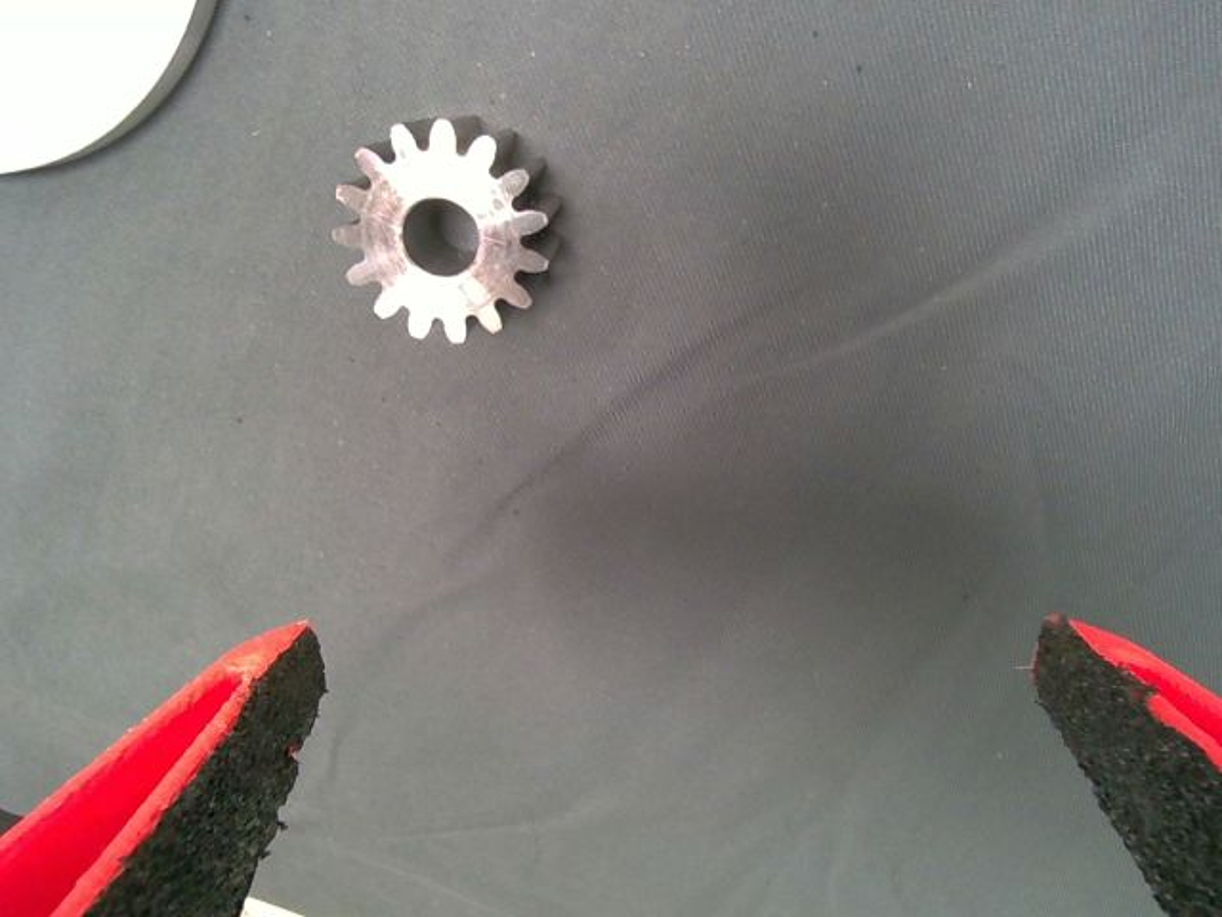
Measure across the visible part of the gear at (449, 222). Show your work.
True size ≈ 3.5 cm
Endpoints: (377, 282), (516, 168)
Apparent size = √((516 - 377)² + (282 - 168)²) = 180 px
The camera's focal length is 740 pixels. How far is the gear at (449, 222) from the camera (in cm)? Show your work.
Distance from the camera = focal length · true size / apparent size = 740 · 3.5 / 180 = 14.4 cm
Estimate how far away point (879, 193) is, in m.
0.153
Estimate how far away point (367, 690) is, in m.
0.223
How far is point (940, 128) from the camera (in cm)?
14.8
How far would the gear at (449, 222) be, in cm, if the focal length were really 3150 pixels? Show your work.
Distance from the camera = focal length · true size / apparent size = 3150 · 3.5 / 180 = 61.2 cm
